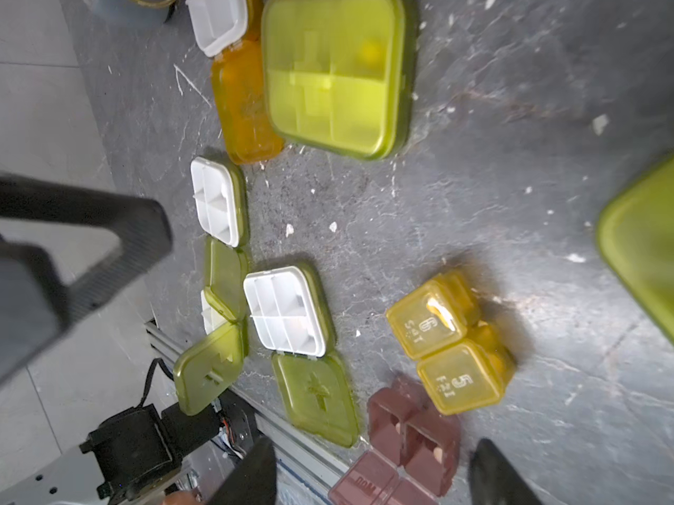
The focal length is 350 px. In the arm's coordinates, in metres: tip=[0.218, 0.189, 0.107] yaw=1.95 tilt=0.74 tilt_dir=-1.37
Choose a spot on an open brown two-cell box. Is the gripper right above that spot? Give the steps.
Open brown two-cell box: pixel (410, 444)
Spot straight below the gripper: (525, 311)
Gap right in the picture ≈ -0.048 m
Gap up in the picture ≈ -0.095 m
Picture right, in the arm's axes = (cos(yaw), sin(yaw)) = (cos(1.95), sin(1.95)) = (-0.370, 0.929)
Picture up, in the arm's axes = (-sin(yaw), cos(yaw)) = (-0.929, -0.370)
Move = gap right × picture right + gap up × picture up = -0.048 × (-0.370, 0.929) + (-0.095) × (-0.929, -0.370) = (0.106, -0.009) m
New position = tip + move = (0.218, 0.189) + (0.106, -0.009) = (0.324, 0.180) m
Distance to move = √(0.106² + (-0.009)²) = 0.106 m
Lined up (within 0.02 m)? 0.106 ≥ 0.02, so no
